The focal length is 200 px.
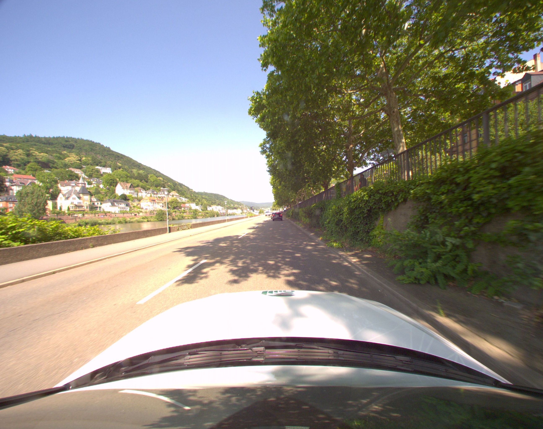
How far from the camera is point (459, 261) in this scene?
3431 millimetres

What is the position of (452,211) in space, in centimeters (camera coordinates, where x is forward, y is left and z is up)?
(349, -304, 4)

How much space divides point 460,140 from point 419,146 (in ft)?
3.41

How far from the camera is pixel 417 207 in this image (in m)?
4.27

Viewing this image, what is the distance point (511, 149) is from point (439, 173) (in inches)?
37.4

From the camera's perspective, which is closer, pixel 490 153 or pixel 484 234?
pixel 490 153

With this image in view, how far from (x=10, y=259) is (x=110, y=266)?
172 inches

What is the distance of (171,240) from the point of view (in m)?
13.4

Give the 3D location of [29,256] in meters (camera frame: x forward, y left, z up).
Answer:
(8.08, 9.78, -1.71)

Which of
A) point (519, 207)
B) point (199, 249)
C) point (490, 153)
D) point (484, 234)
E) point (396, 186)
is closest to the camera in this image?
point (519, 207)

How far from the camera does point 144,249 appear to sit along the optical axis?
1053 centimetres

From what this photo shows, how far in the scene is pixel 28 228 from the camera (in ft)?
27.4

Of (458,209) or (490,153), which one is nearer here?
(490,153)

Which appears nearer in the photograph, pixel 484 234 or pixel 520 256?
pixel 520 256

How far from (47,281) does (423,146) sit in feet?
33.6

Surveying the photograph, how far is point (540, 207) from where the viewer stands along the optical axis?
2.21 metres

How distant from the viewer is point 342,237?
8838 millimetres

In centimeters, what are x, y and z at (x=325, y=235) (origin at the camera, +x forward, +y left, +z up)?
(1160, -287, -124)

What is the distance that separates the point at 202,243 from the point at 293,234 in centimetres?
567

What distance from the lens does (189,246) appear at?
397 inches

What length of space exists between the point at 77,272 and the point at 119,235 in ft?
24.4

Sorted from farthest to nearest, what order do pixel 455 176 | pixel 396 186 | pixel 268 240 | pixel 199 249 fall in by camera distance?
pixel 268 240 > pixel 199 249 > pixel 396 186 > pixel 455 176

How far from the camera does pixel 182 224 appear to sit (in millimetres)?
24140
